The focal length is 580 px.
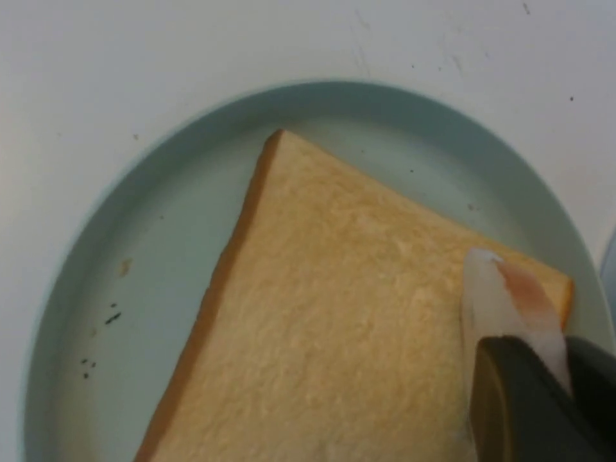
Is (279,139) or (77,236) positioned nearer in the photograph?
(77,236)

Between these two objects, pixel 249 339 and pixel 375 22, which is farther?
pixel 375 22

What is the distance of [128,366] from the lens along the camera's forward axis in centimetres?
15.8

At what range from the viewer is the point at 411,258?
0.554ft

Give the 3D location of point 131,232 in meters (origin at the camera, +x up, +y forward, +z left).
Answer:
(0.000, 0.159, 0.048)

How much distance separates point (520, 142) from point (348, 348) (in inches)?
5.12

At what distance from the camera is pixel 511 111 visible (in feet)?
0.792

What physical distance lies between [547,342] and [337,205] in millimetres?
78

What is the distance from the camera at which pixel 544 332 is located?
0.104 m

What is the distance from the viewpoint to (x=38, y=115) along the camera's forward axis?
16.9 centimetres

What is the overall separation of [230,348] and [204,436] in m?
0.022

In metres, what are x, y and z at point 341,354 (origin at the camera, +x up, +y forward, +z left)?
(-0.034, 0.158, -0.009)

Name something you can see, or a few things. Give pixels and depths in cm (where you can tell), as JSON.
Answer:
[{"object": "toast slice", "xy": [341, 307], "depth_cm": 16.1}, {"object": "fried egg", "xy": [509, 301]}, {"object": "mint-green plate", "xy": [148, 270], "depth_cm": 16.3}]

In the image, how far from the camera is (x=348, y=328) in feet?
0.524

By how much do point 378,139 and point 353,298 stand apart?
6.6 cm

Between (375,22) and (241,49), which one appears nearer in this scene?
(241,49)

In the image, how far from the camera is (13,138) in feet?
0.540

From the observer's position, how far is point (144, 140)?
180 mm
